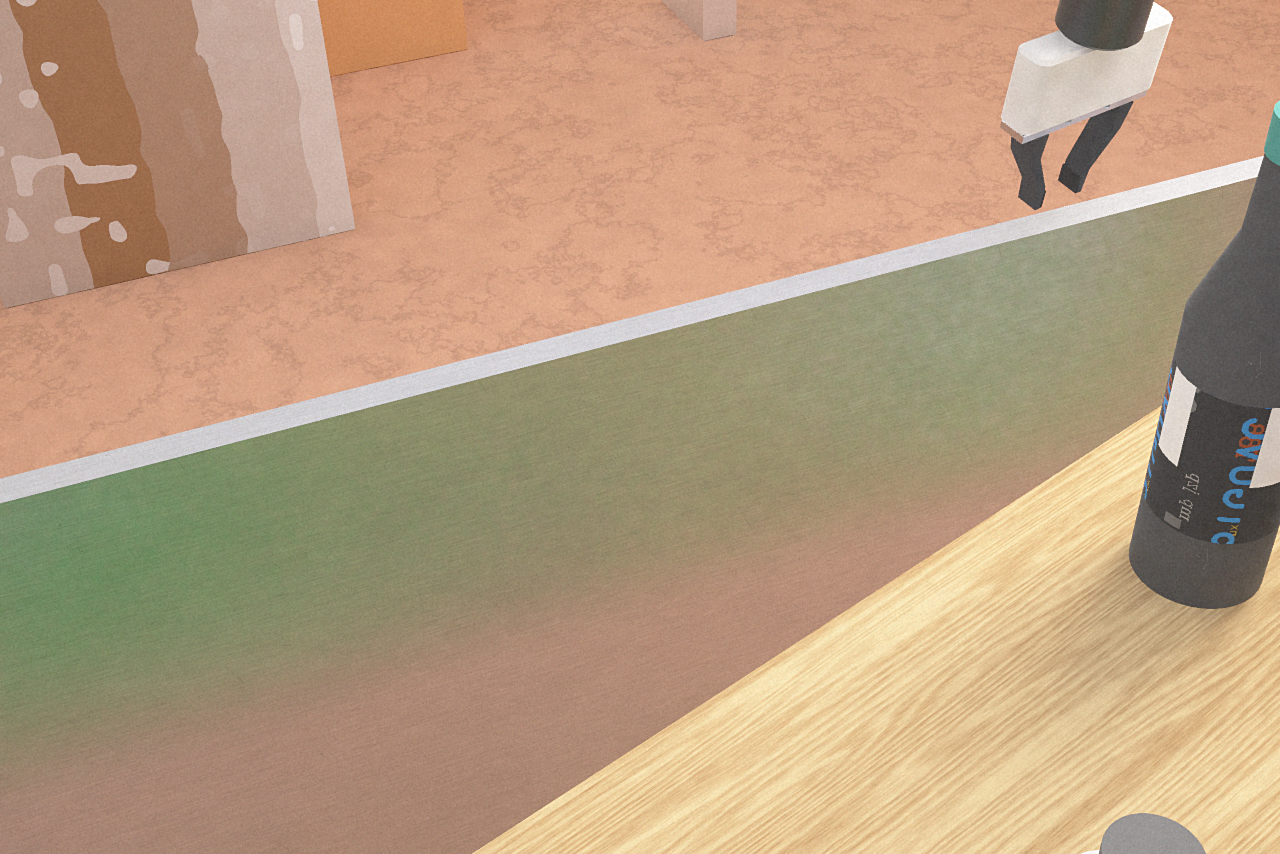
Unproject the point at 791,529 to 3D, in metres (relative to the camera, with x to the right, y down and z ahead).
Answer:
(0.099, 0.067, 1.017)

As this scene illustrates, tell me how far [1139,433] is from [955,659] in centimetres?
19.3

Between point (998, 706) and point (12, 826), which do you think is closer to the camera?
point (998, 706)

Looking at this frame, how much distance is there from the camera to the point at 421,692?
38.33 inches

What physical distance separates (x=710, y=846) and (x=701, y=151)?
254.5 centimetres

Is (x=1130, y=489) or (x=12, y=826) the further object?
(x=12, y=826)

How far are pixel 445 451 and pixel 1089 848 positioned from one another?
41.5cm

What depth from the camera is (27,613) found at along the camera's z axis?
0.82 meters

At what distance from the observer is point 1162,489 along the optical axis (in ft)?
2.23

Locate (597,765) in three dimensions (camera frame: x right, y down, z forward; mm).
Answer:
(-30, 236, 1084)

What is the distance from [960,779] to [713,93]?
2744mm

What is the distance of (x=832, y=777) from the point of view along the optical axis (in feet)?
2.08

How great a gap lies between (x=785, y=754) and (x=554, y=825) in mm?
100

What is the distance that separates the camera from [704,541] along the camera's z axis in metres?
0.99

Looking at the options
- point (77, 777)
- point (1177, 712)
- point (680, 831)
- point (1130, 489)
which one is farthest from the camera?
point (77, 777)

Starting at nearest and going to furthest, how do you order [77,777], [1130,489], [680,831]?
[680,831], [1130,489], [77,777]

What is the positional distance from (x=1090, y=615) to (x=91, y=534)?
501mm

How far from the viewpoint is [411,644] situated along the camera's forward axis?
94.6 cm

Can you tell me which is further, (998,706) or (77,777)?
(77,777)

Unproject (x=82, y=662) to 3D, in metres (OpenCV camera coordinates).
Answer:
(-0.307, 0.130, 0.857)

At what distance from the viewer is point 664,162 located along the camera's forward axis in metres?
3.02

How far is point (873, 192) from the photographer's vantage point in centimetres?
291.2

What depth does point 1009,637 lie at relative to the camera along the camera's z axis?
691 mm
